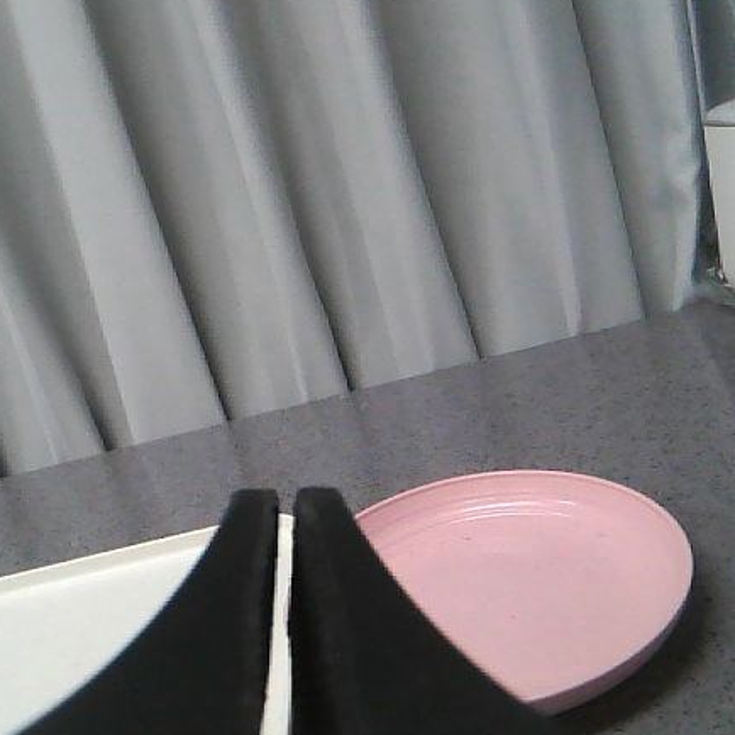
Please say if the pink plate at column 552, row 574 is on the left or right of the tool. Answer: Right.
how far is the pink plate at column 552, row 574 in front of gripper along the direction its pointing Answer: ~25.8 cm.
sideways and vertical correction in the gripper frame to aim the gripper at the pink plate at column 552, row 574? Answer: 13.9 cm right; 19.6 cm down.
